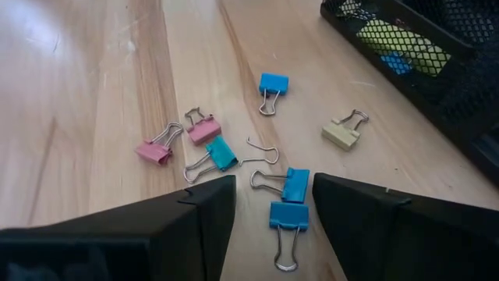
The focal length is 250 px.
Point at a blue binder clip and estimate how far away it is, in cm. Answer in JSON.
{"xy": [221, 153], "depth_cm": 11.8}
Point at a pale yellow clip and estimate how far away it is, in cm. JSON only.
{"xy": [344, 136], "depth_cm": 11.9}
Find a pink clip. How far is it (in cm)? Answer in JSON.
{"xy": [205, 129], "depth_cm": 12.6}
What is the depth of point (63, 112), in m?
0.144
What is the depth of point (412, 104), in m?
0.130
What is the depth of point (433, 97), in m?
0.119
